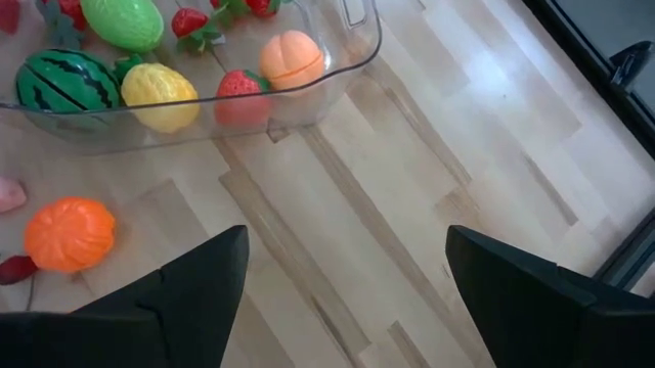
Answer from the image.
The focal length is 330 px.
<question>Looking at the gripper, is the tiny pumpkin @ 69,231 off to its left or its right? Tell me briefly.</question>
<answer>From what I can see, left.</answer>
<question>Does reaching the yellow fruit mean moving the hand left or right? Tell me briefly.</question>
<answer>The yellow fruit? left.</answer>
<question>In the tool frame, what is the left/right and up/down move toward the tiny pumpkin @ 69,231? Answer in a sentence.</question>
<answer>Move the gripper 17.9 cm left and 4.9 cm down.</answer>
